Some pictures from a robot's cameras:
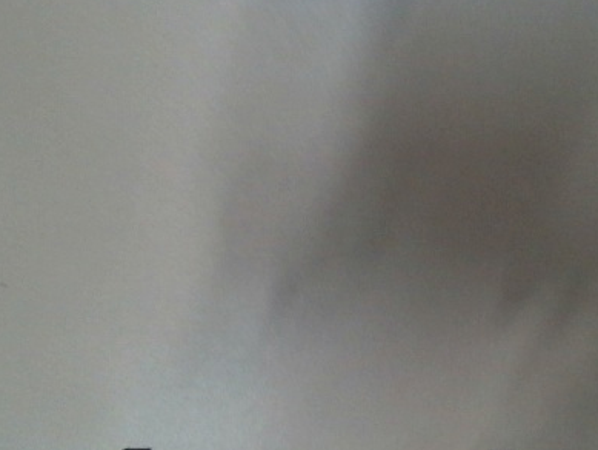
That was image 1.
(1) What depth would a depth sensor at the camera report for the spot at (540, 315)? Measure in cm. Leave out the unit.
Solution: 23.2
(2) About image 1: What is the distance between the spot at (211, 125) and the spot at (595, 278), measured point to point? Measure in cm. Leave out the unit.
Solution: 16.0
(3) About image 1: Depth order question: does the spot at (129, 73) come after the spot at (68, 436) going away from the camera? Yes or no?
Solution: no
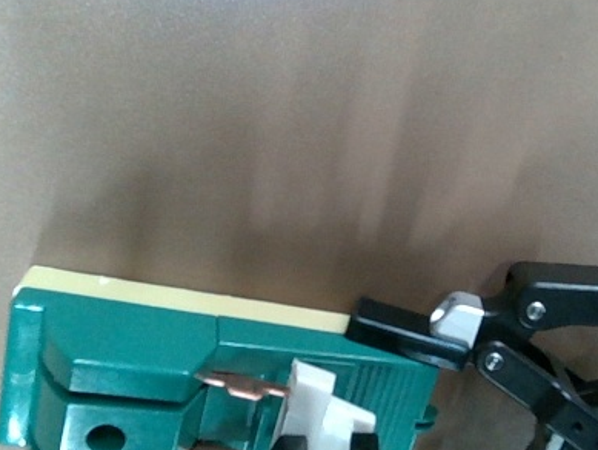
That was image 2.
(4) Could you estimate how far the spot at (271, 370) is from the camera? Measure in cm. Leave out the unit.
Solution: 16.4
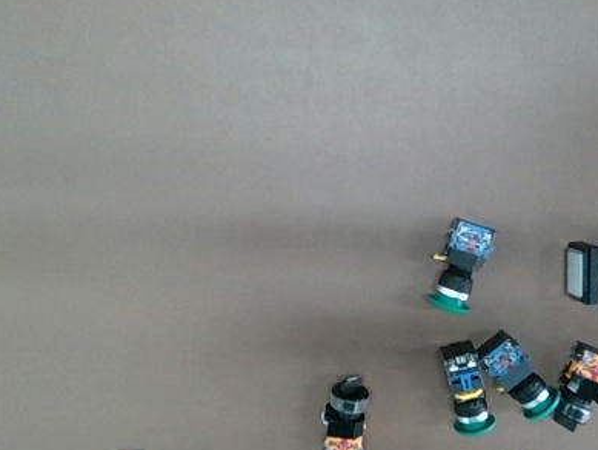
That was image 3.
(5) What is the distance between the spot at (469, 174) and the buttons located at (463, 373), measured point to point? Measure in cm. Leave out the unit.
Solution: 17.4
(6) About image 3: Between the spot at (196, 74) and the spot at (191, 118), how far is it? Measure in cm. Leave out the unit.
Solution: 3.8
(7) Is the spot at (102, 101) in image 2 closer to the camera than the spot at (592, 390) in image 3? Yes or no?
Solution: yes
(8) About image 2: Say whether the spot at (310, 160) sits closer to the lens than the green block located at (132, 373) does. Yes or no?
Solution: no
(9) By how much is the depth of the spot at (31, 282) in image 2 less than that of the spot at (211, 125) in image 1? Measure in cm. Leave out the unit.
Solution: 6.3
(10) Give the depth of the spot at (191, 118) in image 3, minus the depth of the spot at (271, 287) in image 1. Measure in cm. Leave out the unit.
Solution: 28.1
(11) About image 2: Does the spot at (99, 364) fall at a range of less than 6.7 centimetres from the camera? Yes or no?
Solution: no
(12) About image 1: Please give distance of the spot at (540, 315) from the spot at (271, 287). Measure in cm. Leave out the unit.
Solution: 11.1
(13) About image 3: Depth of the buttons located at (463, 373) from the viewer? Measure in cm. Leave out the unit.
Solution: 50.5
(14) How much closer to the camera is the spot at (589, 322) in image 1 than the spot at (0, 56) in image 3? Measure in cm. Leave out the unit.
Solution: 31.3
